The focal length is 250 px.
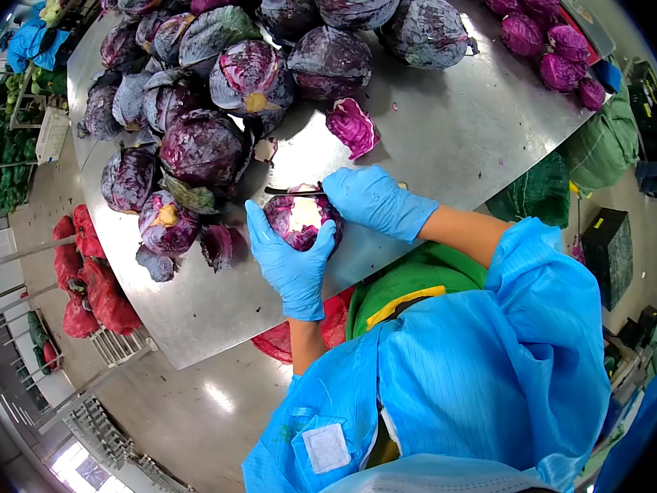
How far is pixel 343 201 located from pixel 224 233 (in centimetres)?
28.1

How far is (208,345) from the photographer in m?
0.558

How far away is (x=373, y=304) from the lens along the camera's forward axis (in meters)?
0.433

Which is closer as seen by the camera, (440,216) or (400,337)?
(400,337)

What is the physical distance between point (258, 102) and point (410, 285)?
1.257 ft

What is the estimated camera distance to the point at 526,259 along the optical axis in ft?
0.662

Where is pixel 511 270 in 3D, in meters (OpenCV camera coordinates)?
(0.192, 0.026, 0.213)

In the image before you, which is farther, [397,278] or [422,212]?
[397,278]

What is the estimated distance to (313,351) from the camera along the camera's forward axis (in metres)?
0.341

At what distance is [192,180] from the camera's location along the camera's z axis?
0.359 m

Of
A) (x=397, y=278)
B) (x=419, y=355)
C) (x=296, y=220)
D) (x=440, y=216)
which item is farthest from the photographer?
(x=397, y=278)

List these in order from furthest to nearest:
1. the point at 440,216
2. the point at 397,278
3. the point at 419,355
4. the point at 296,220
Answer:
the point at 397,278
the point at 296,220
the point at 440,216
the point at 419,355

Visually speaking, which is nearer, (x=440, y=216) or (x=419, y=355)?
(x=419, y=355)

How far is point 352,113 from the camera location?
38.1cm

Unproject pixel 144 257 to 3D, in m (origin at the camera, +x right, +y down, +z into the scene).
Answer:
(-0.451, 0.029, 0.501)

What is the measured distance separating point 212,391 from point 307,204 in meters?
2.116

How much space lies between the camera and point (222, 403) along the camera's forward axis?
1.744 m

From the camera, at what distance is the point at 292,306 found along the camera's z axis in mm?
333

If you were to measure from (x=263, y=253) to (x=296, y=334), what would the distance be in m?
0.124

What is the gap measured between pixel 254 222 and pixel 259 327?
28.9 cm

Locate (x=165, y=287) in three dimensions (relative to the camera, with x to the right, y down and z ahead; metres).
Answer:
(-0.410, 0.105, 0.535)

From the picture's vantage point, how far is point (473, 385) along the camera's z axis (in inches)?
6.31

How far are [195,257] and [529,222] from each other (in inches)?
23.62
